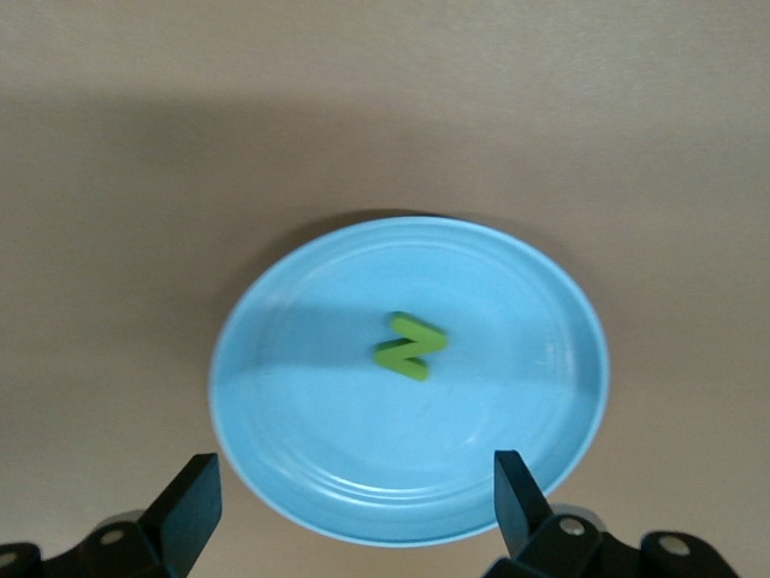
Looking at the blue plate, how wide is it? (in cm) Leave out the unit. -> 19.4
